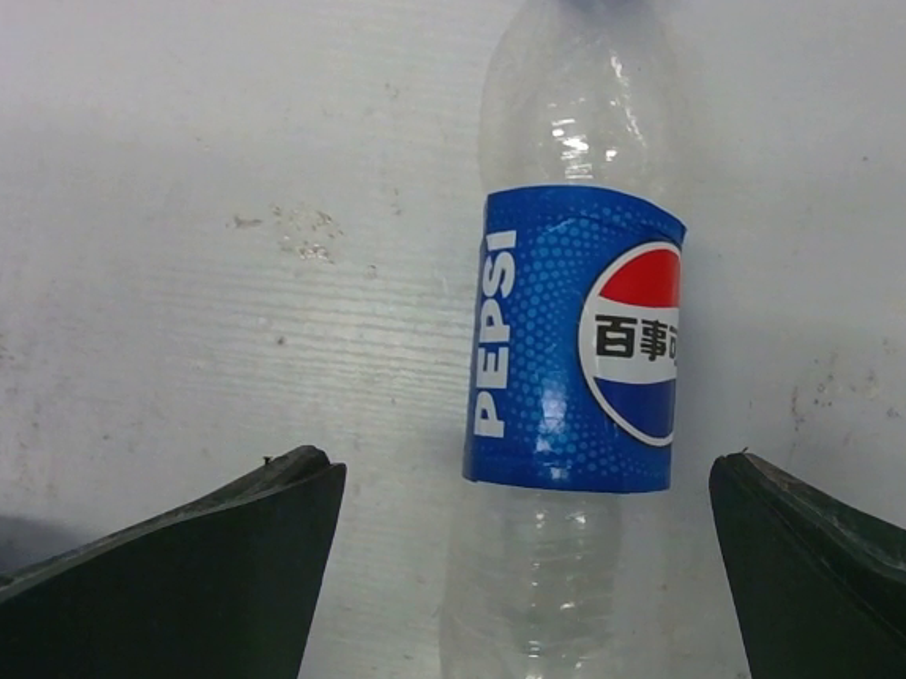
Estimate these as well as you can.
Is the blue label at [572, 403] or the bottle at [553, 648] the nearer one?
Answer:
The blue label is closer.
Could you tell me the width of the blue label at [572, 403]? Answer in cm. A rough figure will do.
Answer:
Best guess: 5 centimeters.
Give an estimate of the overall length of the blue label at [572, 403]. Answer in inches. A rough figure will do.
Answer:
Around 3 inches long.
